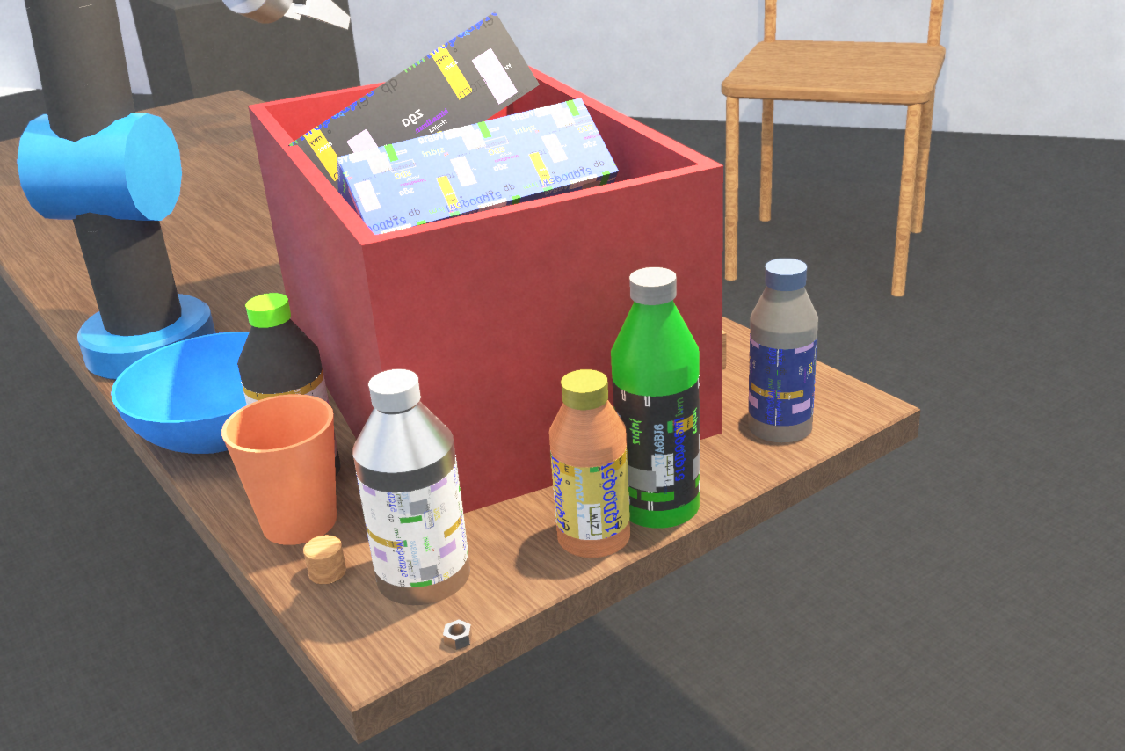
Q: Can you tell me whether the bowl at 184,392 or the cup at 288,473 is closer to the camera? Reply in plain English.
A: Out of the bowl at 184,392 and the cup at 288,473, closest to the camera is the cup.
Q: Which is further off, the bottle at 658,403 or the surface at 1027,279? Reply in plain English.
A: Of the two, the bottle at 658,403 and the surface at 1027,279, the farther is the surface at 1027,279.
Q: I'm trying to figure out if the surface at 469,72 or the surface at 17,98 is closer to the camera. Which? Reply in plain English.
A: Out of the surface at 469,72 and the surface at 17,98, closest to the camera is the surface at 469,72.
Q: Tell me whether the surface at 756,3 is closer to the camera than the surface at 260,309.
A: no
